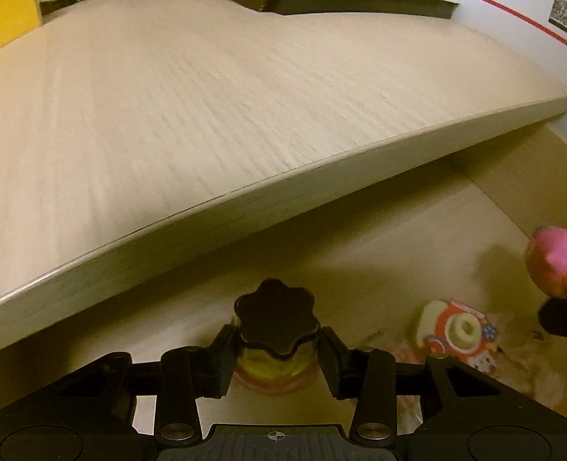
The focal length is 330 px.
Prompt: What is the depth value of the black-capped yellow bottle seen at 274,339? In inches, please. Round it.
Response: 5 inches

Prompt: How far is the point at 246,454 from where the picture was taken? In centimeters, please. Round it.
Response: 5 centimeters

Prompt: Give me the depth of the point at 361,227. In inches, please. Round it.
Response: 12 inches

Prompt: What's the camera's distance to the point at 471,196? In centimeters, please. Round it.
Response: 33 centimeters

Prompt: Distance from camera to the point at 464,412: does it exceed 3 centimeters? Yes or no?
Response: yes

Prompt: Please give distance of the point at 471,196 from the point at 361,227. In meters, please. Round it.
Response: 0.15 meters

